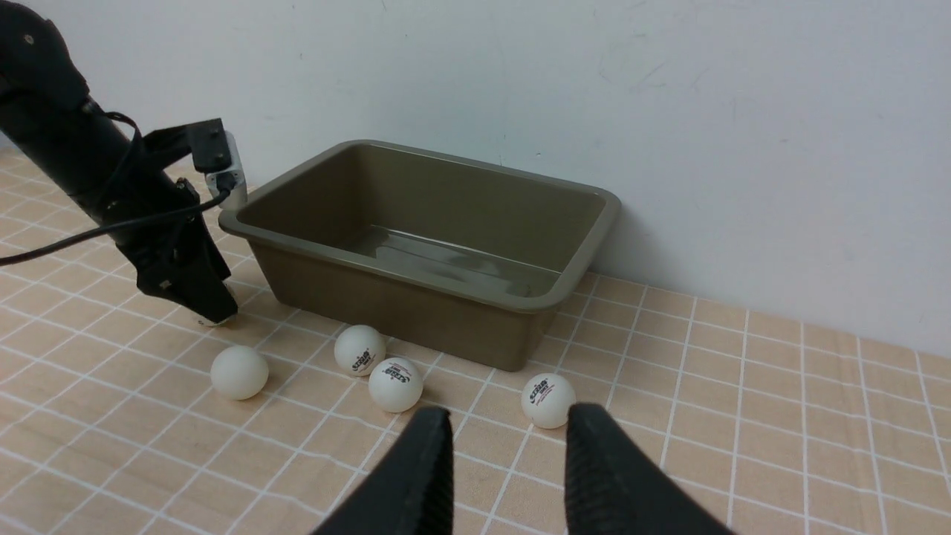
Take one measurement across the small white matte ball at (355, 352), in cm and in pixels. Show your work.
Real size ~ 3.9 cm
Opposite edges: (341, 367), (377, 331)
Size in the image = sqrt((377 - 341)**2 + (367 - 331)**2) = 51 px
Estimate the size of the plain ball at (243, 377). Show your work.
Real size ~ 3.9 cm
Opposite edges: (219, 354), (257, 391)
Size in the image = sqrt((257 - 219)**2 + (391 - 354)**2) = 53 px
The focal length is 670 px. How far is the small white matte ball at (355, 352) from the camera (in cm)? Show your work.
Depth = focal length * real size / size in the image = 670 * 3.9 / 51 = 51.2 cm
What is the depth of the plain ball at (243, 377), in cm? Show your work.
Depth = focal length * real size / size in the image = 670 * 3.9 / 53 = 49.3 cm
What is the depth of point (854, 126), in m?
0.54
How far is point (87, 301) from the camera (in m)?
0.61
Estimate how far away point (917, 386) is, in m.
0.57
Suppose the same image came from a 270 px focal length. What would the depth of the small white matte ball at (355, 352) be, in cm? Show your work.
Depth = focal length * real size / size in the image = 270 * 3.9 / 51 = 20.6 cm
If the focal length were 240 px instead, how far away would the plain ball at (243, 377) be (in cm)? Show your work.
Depth = focal length * real size / size in the image = 240 * 3.9 / 53 = 17.7 cm
